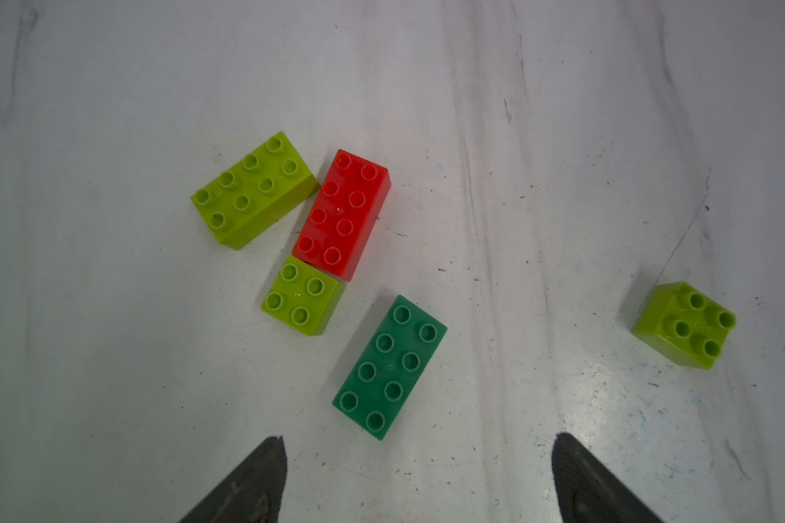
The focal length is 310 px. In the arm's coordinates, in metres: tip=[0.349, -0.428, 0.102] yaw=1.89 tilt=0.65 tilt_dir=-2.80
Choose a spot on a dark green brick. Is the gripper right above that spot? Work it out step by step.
Dark green brick: pixel (390, 368)
Where the gripper would land: (414, 397)
Offset right in the picture ~ -0.011 m
Offset up in the picture ~ 0.016 m
Picture right, in the arm's axes = (cos(yaw), sin(yaw)) = (cos(1.89), sin(1.89)) = (-0.314, 0.949)
Picture up, in the arm's axes = (-sin(yaw), cos(yaw)) = (-0.949, -0.314)
Move = offset right * picture right + offset up * picture up = -0.011 * (-0.314, 0.949) + 0.016 * (-0.949, -0.314) = (-0.012, -0.015) m
New position = tip + move = (0.349, -0.428) + (-0.012, -0.015) = (0.337, -0.443) m
Length of the move = sqrt((-0.012)**2 + (-0.015)**2) = 0.019 m
Lined up (within 0.02 m)? 0.019 < 0.02, so yes
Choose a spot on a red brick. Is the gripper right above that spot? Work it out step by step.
Red brick: pixel (342, 214)
Where the gripper would land: (414, 397)
Offset right in the picture ~ -0.038 m
Offset up in the picture ~ 0.093 m
Picture right, in the arm's axes = (cos(yaw), sin(yaw)) = (cos(1.89), sin(1.89)) = (-0.314, 0.949)
Picture up, in the arm's axes = (-sin(yaw), cos(yaw)) = (-0.949, -0.314)
Move = offset right * picture right + offset up * picture up = -0.038 * (-0.314, 0.949) + 0.093 * (-0.949, -0.314) = (-0.076, -0.065) m
New position = tip + move = (0.349, -0.428) + (-0.076, -0.065) = (0.273, -0.493) m
Length of the move = sqrt((-0.076)**2 + (-0.065)**2) = 0.100 m
Lined up (within 0.02 m)? 0.100 >= 0.02, so no
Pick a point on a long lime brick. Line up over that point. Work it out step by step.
Long lime brick: pixel (252, 189)
Where the gripper would land: (414, 397)
Offset right in the picture ~ -0.088 m
Offset up in the picture ~ 0.107 m
Picture right, in the arm's axes = (cos(yaw), sin(yaw)) = (cos(1.89), sin(1.89)) = (-0.314, 0.949)
Picture up, in the arm's axes = (-sin(yaw), cos(yaw)) = (-0.949, -0.314)
Move = offset right * picture right + offset up * picture up = -0.088 * (-0.314, 0.949) + 0.107 * (-0.949, -0.314) = (-0.074, -0.117) m
New position = tip + move = (0.349, -0.428) + (-0.074, -0.117) = (0.275, -0.545) m
Length of the move = sqrt((-0.074)**2 + (-0.117)**2) = 0.138 m
Lined up to begin with (within 0.02 m)? 0.138 >= 0.02, so no
